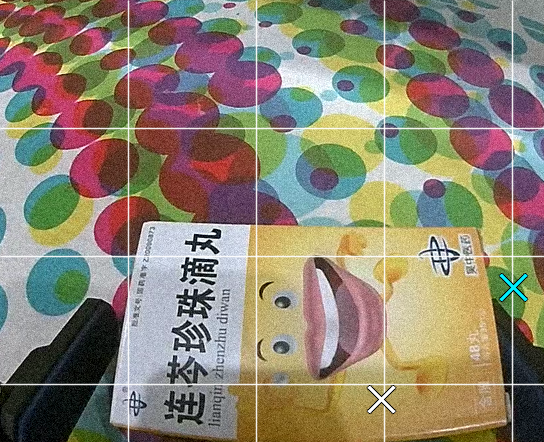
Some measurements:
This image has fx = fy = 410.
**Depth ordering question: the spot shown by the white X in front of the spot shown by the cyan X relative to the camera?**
yes

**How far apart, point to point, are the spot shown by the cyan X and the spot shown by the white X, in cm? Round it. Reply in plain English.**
Going straight from the spot shown by the cyan X to the spot shown by the white X covers 7 centimetres.

